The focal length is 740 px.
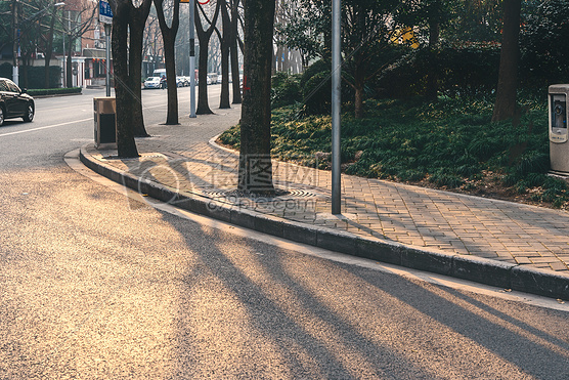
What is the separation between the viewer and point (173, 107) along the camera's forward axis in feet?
70.3

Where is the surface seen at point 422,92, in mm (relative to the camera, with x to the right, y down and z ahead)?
(3055, -2171, 16717)

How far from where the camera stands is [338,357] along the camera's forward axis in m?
4.06

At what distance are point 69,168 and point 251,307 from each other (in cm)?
811

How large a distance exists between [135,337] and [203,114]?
22.4 meters

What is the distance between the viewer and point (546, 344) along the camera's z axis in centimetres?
440

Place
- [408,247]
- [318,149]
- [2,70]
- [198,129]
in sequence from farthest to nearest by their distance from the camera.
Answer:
[2,70], [198,129], [318,149], [408,247]

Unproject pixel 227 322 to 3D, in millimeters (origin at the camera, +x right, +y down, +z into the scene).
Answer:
(-358, 830, 4619)

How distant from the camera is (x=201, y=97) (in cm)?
2654

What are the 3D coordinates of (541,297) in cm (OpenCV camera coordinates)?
(183, 77, 544)

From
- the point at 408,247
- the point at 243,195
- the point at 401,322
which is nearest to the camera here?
the point at 401,322

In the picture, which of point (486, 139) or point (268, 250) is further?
point (486, 139)

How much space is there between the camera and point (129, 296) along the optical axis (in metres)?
5.08

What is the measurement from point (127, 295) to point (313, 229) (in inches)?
92.4

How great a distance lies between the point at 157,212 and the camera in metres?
8.42

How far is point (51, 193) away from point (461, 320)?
6.36 m

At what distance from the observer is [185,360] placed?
12.9 ft

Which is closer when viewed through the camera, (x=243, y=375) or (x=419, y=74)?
(x=243, y=375)

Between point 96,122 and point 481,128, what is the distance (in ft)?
23.4

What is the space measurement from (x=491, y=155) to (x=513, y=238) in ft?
13.4

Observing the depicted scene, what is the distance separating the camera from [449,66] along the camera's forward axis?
52.6 feet

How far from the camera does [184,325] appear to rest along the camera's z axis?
4.52 metres

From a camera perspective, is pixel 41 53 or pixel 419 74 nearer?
pixel 419 74
